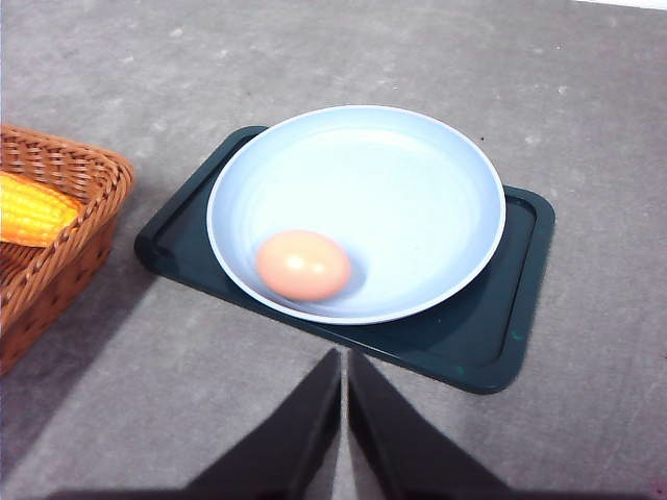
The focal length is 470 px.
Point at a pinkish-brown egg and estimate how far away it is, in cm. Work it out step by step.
Position in the image: (303, 266)
Endpoints: (255, 266), (350, 266)
Apparent span = 350 - 255 = 95 px
True span ~ 5.6 cm
Depth = focal length * true span / apparent span = 470 * 5.6 / 95 = 27.7 cm
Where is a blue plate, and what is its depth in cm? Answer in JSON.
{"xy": [417, 199], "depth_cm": 34.6}
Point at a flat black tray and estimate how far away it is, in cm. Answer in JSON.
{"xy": [490, 333], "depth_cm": 28.0}
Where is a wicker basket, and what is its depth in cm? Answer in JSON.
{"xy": [63, 172], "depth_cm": 32.6}
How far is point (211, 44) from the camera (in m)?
0.527
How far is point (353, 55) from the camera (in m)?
0.499
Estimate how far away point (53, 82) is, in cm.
48.9
